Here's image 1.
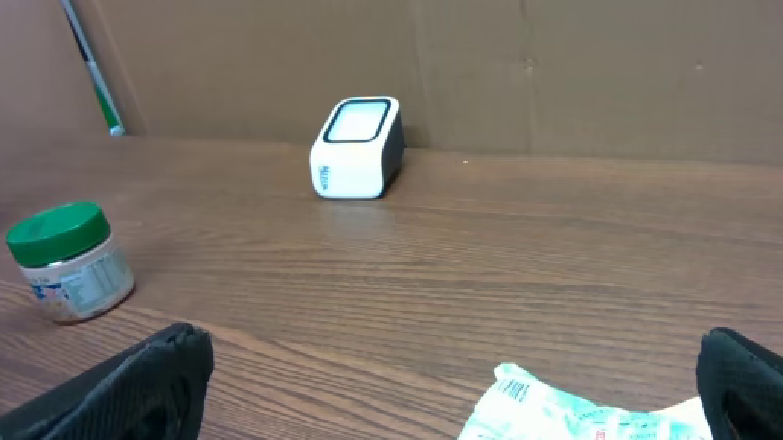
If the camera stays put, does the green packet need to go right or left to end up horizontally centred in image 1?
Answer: left
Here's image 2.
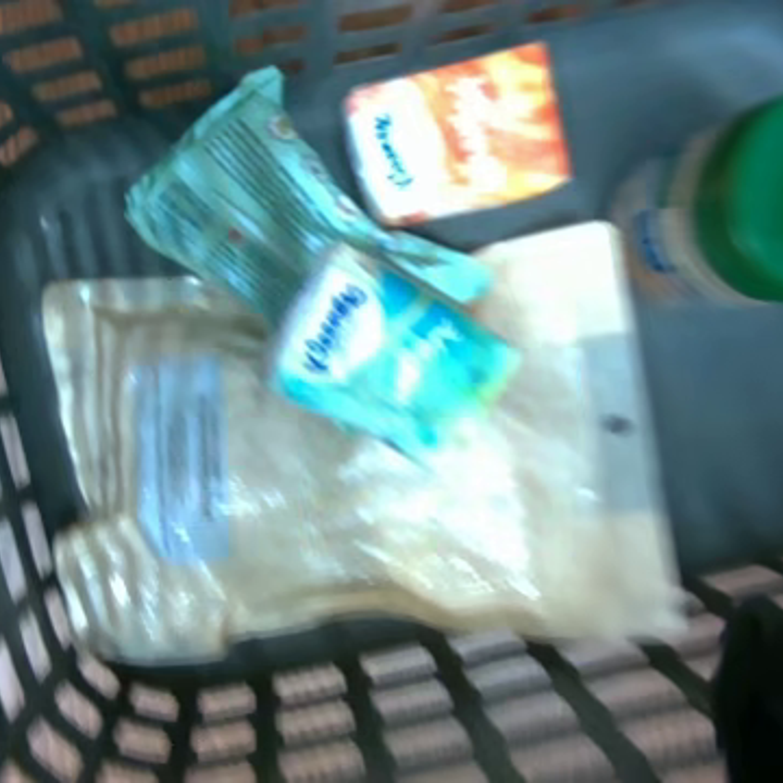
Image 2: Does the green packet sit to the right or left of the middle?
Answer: left
